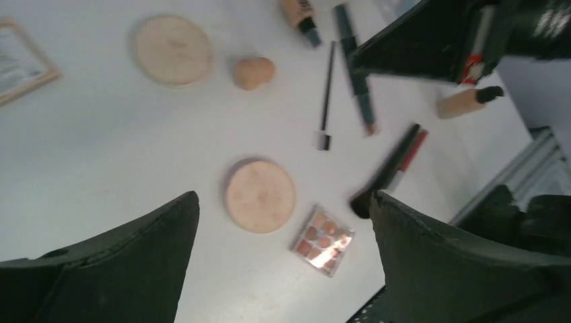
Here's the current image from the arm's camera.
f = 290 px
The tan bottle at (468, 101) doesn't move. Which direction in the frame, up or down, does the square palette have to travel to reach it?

Up.

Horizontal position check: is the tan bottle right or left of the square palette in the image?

Right.

